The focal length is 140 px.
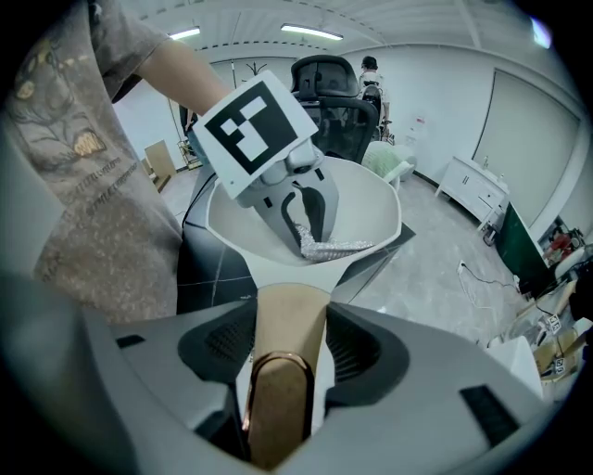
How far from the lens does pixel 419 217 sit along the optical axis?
55.86 inches

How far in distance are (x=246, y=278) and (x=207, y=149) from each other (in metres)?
0.183

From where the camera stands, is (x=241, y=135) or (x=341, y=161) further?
(x=341, y=161)

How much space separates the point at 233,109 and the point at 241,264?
211 mm

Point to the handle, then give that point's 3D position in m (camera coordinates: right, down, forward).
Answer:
(289,320), at (-0.004, 0.056, 0.082)

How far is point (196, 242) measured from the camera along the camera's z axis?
264mm

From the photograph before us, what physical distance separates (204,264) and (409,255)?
1507 millimetres

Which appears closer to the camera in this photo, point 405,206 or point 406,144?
point 405,206

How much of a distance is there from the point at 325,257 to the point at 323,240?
0.084 ft

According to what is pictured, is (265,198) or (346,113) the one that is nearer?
(265,198)

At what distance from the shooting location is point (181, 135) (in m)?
2.540

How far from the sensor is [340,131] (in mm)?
508

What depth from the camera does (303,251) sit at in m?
0.177

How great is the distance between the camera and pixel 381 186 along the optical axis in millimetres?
221

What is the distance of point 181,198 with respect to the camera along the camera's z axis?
201.0 cm

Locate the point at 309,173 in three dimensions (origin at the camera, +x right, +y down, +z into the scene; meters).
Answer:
(0.015, -0.066, 0.143)

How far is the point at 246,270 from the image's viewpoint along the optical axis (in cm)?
21.7

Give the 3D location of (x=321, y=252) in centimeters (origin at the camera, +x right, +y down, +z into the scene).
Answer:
(3.3, 2.3, 17.1)
